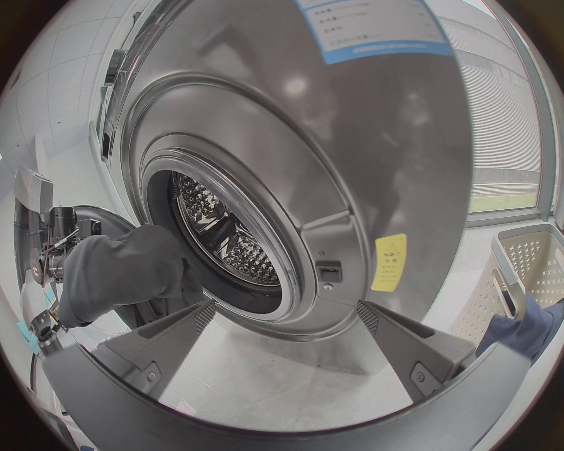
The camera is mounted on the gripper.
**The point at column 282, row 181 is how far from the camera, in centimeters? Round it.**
10

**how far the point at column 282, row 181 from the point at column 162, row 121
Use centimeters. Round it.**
15

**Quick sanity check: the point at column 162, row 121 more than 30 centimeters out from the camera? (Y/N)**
N

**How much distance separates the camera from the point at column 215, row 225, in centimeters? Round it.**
52

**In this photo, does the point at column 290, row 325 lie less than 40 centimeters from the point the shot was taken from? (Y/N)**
Y

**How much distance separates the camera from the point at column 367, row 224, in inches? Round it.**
3

